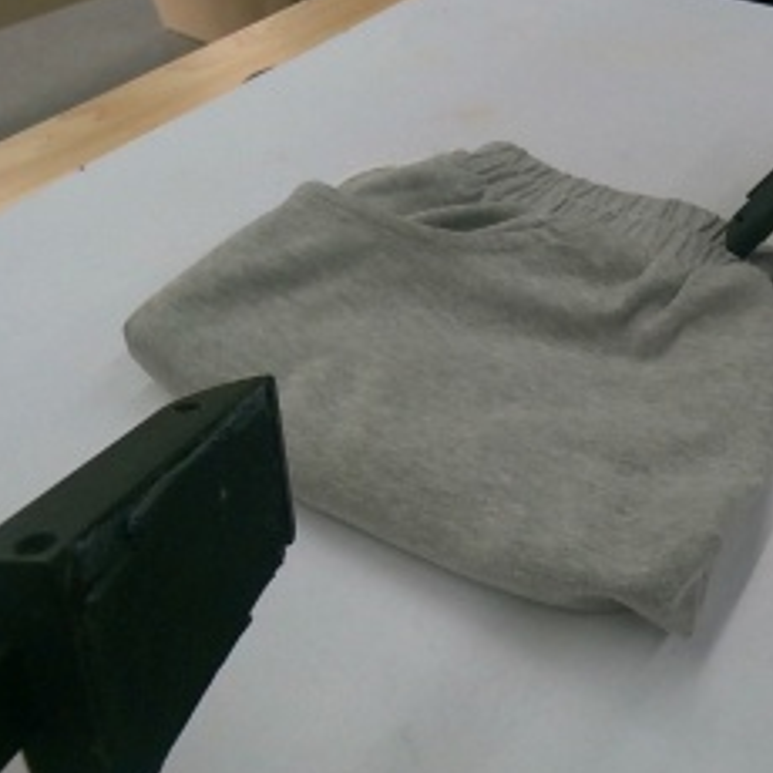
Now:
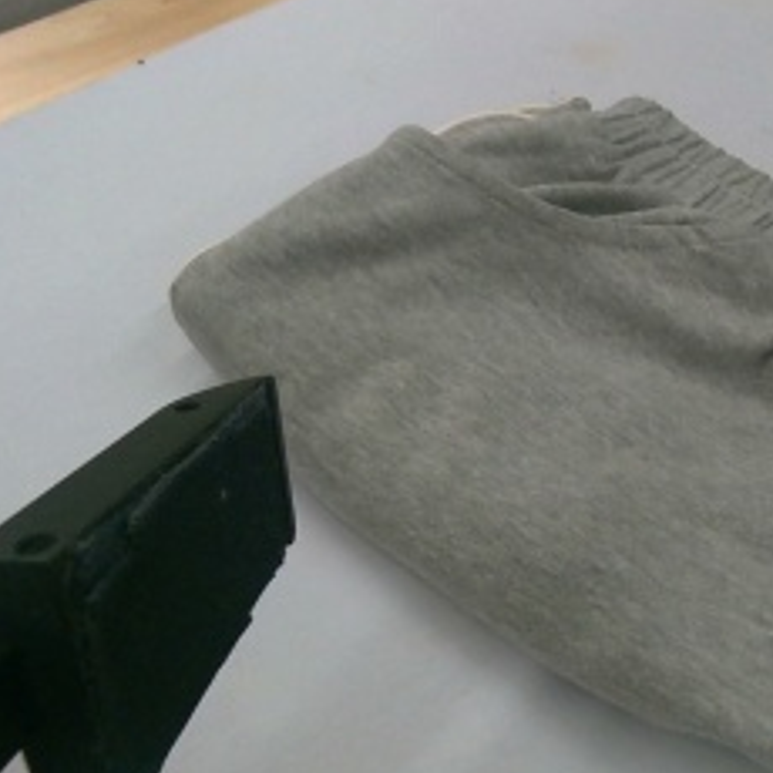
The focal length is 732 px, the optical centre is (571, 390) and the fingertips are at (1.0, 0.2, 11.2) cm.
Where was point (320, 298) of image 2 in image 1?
[249, 320]
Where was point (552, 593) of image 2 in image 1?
[454, 509]
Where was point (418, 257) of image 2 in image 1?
[327, 281]
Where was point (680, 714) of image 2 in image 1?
[559, 577]
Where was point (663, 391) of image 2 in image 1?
[542, 359]
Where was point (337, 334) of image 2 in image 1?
[266, 345]
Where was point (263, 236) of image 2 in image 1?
[197, 278]
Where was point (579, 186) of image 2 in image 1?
[452, 209]
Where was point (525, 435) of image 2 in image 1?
[427, 400]
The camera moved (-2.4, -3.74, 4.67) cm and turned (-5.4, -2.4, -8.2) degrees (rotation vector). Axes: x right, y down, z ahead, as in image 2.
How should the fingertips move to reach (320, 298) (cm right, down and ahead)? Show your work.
Match in image 1: (249, 320)
Lens distortion: small
With the camera's turn undone = (249, 320) rotated by (5.4, 2.4, 8.2) degrees = (298, 208)
Disparity in y = 208 - 298 = -90 px
Pixels from centre = 208 - 390 = -182 px
Depth = (focal length * move down - pixels from centre * move ahead) / disparity = (732 * (-3.74) - (-182) * 4.67) / (-90) = (-2737.68 - (-849.94)) / (-90) = -1887.74 / (-90) = 21.0 cm
Right of the camera = (x - centre x) * depth / focal length = (320 - 571) * 21.0 / 732 = -7.2 cm
Down from the camera = (y - centre y) * depth / focal length = (298 - 390) * 21.0 / 732 = -2.6 cm
From the fingertips = (right, down, depth) - fingertips = (-7.2, -2.6, 21.0) - (1.0, 0.2, 11.2) = (-8.2, -2.8, 9.8) cm
Would the fingertips close on that exact spot? no
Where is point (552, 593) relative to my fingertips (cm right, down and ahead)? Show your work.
Match in image 1: (454, 509)
Lens distortion: small
With the camera's turn undone = (454, 509) rotated by (5.4, 2.4, 8.2) degrees = (476, 423)
Disparity in y = 423 - 593 = -170 px
Pixels from centre = 423 - 390 = 33 px
Depth = (focal length * move down - pixels from centre * move ahead) / disparity = (732 * (-3.74) - 33 * 4.67) / (-170) = (-2737.68 - 154.11) / (-170) = -2891.79 / (-170) = 17.0 cm
Right of the camera = (x - centre x) * depth / focal length = (552 - 571) * 17.0 / 732 = -0.4 cm
Down from the camera = (y - centre y) * depth / focal length = (593 - 390) * 17.0 / 732 = 4.7 cm
From the fingertips = (right, down, depth) - fingertips = (-0.4, 4.7, 17.0) - (1.0, 0.2, 11.2) = (-1.4, 4.5, 5.8) cm
Would the fingertips close on that exact spot? no
